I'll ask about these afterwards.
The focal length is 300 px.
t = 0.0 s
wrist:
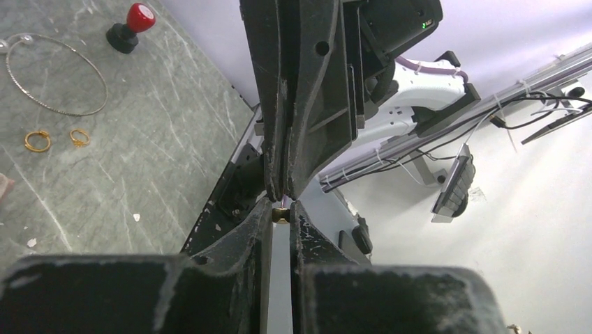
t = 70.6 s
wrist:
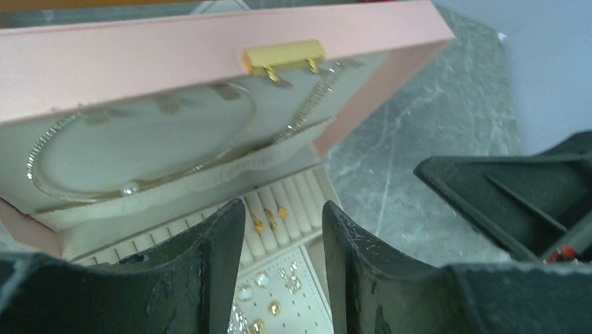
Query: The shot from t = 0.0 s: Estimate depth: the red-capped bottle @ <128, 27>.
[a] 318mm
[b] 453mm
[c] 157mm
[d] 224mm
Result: [b]
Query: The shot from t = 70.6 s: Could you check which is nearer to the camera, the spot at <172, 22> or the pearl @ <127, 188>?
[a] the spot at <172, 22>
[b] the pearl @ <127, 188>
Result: [a]
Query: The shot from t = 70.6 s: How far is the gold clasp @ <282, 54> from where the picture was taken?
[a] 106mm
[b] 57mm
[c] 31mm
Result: [a]
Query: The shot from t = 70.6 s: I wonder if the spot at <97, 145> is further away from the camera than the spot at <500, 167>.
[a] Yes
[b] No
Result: [b]
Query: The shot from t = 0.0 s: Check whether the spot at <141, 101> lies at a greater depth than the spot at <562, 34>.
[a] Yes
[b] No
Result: [b]
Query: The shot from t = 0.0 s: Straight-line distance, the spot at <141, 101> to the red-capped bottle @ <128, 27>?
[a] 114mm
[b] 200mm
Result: [a]
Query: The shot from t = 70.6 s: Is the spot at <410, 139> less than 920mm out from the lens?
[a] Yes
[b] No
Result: [a]
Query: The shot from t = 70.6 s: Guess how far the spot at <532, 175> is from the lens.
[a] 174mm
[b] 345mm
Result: [a]
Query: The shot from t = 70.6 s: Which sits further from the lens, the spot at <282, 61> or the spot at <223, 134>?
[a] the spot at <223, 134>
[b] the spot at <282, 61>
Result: [a]
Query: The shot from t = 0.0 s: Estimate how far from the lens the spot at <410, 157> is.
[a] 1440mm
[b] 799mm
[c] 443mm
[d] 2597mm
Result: [b]
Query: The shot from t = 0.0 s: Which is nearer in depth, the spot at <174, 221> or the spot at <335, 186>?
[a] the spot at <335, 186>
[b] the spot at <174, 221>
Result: [b]
